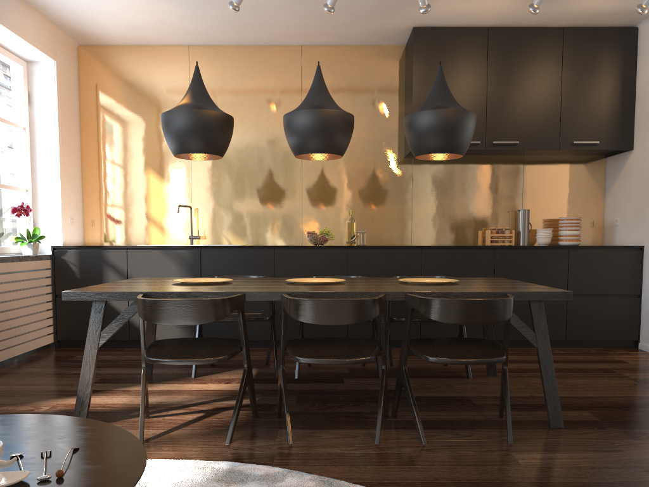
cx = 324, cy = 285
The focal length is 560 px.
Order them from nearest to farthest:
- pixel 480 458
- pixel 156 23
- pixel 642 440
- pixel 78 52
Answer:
pixel 480 458, pixel 642 440, pixel 156 23, pixel 78 52

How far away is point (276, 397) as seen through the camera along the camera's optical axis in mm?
3331

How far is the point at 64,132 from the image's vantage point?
507cm

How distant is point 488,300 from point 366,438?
855mm

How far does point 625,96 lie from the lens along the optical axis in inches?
193

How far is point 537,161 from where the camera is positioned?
17.8 ft

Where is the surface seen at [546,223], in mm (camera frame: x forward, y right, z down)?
(5465, 2166, -606)

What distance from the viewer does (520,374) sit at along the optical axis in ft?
12.8

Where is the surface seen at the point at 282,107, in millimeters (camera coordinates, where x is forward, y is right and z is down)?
(5381, -399, -1710)

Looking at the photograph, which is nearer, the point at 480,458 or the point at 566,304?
the point at 480,458

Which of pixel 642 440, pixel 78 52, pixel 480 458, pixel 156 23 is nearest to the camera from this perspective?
pixel 480 458

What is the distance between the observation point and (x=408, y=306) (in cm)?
270

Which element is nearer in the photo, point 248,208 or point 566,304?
point 566,304

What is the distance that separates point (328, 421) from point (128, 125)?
3866mm

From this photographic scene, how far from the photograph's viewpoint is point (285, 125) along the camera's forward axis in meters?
3.17

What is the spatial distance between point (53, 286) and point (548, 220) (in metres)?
4.60

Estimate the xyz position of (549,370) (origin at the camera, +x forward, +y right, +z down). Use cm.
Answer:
(280, 112, 42)

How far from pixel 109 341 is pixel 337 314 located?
311 cm

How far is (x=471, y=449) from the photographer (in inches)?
97.9

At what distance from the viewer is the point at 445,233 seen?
5.47 metres

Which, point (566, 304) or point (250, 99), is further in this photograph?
point (250, 99)

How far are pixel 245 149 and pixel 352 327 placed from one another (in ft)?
6.67

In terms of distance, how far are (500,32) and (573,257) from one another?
2.05 metres
